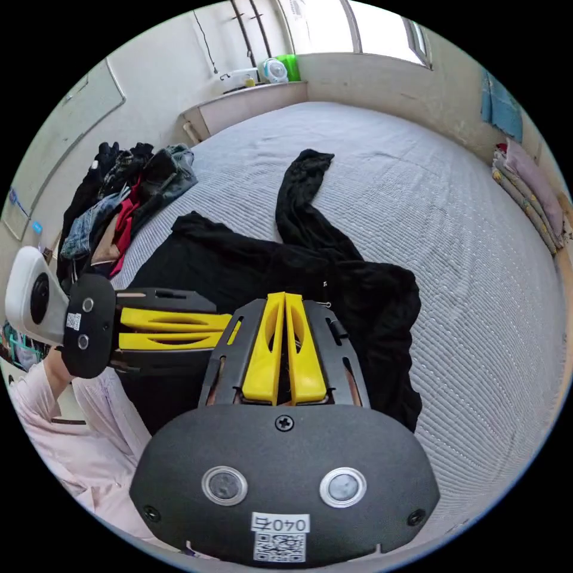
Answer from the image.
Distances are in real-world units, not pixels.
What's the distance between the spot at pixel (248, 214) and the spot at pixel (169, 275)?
20.2 cm
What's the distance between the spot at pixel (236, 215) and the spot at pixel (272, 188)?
11.4 cm
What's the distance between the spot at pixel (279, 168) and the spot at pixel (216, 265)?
34.0 cm
